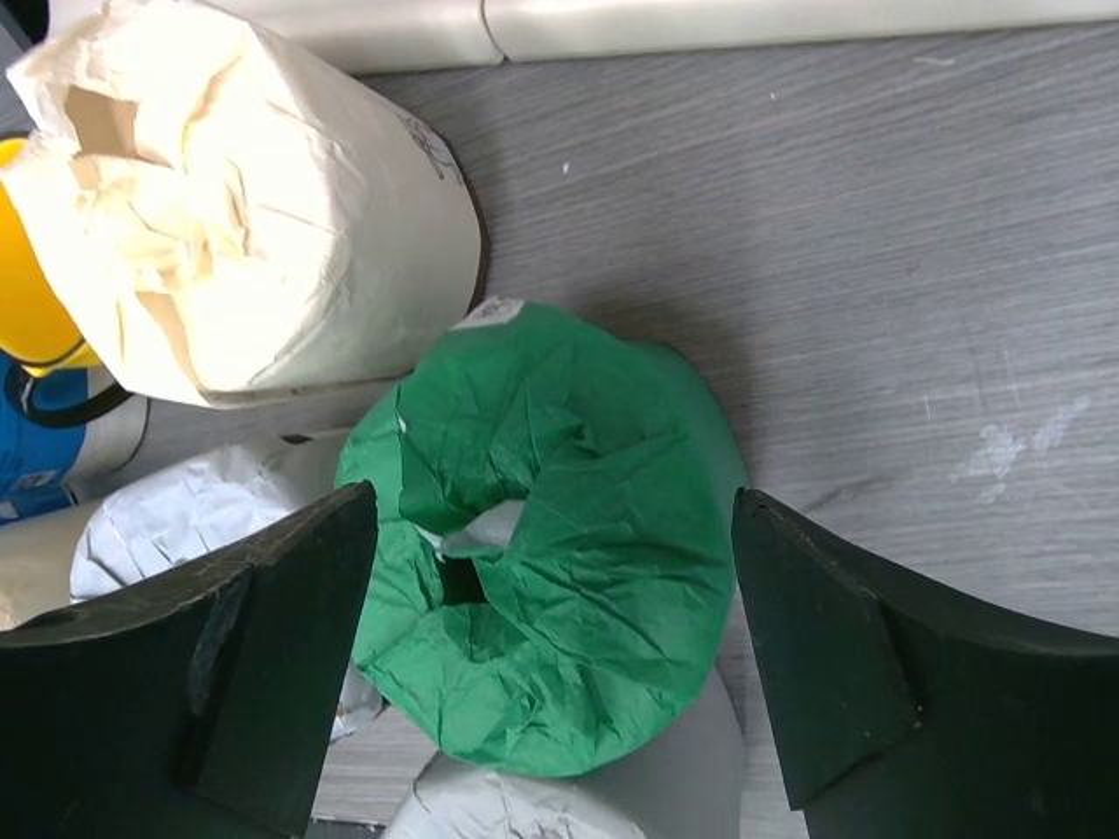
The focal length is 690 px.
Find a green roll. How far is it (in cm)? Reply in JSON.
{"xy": [560, 525], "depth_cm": 15.3}
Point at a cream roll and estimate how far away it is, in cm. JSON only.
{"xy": [263, 228], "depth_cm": 18.6}
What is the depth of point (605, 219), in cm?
26.5
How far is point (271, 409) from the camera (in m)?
0.33
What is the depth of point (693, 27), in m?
0.23
